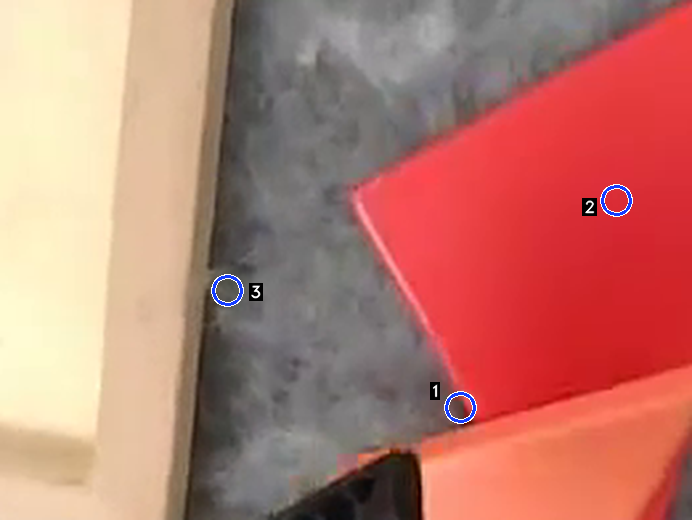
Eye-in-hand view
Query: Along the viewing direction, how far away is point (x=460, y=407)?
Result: 15.4cm
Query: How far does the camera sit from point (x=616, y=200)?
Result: 14.3cm
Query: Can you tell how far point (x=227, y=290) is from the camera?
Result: 15.6cm
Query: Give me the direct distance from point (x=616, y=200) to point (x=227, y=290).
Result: 5.1cm
